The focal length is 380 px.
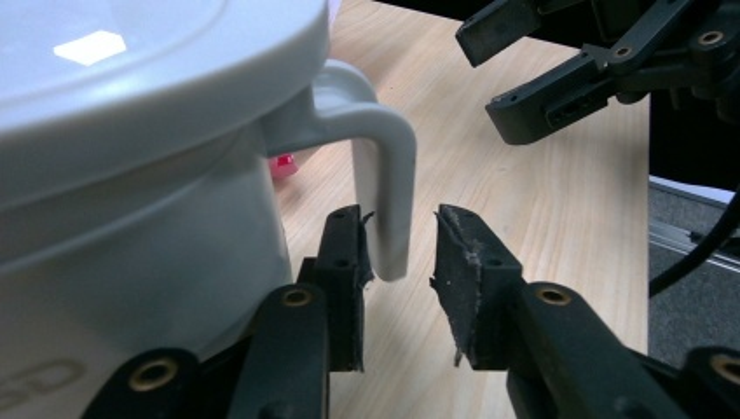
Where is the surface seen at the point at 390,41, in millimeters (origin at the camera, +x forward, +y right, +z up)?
(307, 16, 137)

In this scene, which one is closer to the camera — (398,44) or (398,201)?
(398,201)

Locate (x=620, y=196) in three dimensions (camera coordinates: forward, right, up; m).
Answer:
(0.198, 0.131, 0.007)

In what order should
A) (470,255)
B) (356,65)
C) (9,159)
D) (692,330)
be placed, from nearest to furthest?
(9,159) → (470,255) → (356,65) → (692,330)

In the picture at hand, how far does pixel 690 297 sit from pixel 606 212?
92.3cm

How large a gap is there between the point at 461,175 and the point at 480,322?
0.13 metres

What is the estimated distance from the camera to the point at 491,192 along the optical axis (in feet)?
0.63

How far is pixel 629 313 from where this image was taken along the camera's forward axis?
5.92 inches

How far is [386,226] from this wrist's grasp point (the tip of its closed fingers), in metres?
0.02

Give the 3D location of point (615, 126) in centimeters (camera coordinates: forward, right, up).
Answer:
(24.3, 15.8, 5.4)

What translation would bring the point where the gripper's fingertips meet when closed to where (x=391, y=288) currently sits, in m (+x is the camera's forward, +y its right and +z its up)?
(0.037, -0.001, -0.024)

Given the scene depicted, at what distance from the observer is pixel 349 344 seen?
75mm

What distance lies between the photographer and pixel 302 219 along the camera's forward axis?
6.79 inches

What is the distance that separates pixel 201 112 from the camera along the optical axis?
4.1cm

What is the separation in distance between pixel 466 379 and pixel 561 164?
13.8 centimetres

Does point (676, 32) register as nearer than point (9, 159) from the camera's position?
No

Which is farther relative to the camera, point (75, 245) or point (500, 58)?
point (500, 58)

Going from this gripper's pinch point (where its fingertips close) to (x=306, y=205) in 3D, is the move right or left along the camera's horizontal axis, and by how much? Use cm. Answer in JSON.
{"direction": "left", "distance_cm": 4.0}

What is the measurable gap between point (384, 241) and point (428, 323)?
59 millimetres

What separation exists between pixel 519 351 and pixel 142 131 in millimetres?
71

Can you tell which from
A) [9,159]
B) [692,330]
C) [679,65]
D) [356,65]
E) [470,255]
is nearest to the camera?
[9,159]

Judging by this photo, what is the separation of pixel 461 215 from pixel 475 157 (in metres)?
0.12

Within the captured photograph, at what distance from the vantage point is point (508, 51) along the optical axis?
307 millimetres

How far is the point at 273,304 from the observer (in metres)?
0.07

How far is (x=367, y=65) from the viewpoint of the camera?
27.6 cm

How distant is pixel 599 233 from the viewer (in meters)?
0.18

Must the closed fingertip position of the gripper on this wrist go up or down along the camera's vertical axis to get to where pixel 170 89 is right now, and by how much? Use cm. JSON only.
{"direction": "up", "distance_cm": 2.0}
